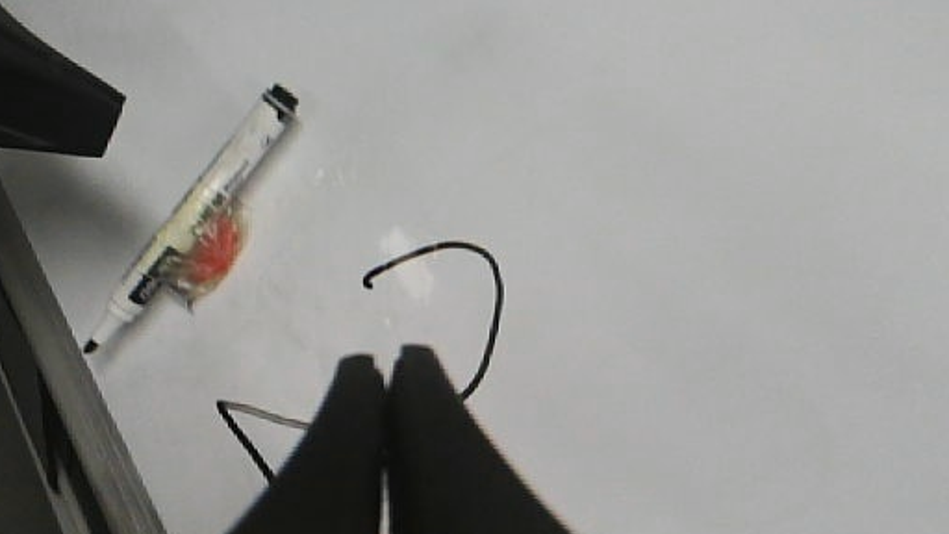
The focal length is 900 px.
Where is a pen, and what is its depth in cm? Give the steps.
Location: (206, 204)
Edge pixels: (90, 353), (292, 93)
Apparent size = √((292 - 90)² + (353 - 93)²) = 329 px
True size ≈ 13.7 cm
Distance from the camera = focal length · true size / apparent size = 900 · 13.7 / 329 = 37.5 cm
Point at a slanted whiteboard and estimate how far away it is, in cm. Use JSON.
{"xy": [618, 15], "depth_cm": 34.6}
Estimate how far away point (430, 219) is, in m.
0.35
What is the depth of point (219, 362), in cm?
37.3
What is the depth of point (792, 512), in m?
0.27
